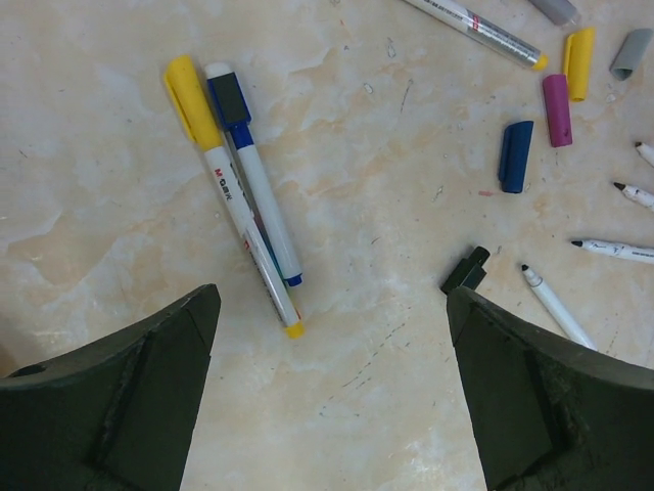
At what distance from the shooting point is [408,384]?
230 mm

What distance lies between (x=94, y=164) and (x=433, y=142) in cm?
17.1

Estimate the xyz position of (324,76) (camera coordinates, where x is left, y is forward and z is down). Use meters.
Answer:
(0.004, 0.203, -0.087)

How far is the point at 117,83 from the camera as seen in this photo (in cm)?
17.7

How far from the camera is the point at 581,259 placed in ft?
0.848

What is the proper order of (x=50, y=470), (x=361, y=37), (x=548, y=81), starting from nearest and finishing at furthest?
(x=50, y=470), (x=361, y=37), (x=548, y=81)

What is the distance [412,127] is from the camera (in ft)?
0.716

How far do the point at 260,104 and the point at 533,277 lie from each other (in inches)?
7.35

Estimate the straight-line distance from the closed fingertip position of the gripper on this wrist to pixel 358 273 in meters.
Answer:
0.068

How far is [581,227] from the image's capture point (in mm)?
256

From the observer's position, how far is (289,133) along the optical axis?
7.89 inches

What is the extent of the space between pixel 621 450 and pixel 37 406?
8.9 cm

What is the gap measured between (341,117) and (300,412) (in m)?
0.158

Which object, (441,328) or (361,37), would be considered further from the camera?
(441,328)

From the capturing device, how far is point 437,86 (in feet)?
0.724

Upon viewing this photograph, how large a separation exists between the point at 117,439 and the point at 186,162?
0.136m

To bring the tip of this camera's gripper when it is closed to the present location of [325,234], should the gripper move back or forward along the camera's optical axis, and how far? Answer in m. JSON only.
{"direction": "forward", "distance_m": 0.060}

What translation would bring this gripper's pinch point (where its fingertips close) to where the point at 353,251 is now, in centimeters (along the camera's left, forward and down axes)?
(-1.0, 6.5, -1.6)

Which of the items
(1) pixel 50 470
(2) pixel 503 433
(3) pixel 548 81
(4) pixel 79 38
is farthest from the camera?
(3) pixel 548 81

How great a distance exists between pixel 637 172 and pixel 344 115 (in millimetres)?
207

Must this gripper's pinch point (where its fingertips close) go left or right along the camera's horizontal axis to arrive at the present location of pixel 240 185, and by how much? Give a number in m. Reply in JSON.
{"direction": "left", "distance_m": 0.045}

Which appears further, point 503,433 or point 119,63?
point 119,63

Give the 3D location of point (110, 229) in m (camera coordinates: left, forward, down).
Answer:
(0.101, 0.182, -0.008)

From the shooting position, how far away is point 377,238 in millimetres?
218

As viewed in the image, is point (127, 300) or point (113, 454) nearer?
point (113, 454)

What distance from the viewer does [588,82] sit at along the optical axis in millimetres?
238

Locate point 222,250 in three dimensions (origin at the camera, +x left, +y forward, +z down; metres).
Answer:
(0.054, 0.196, 0.002)
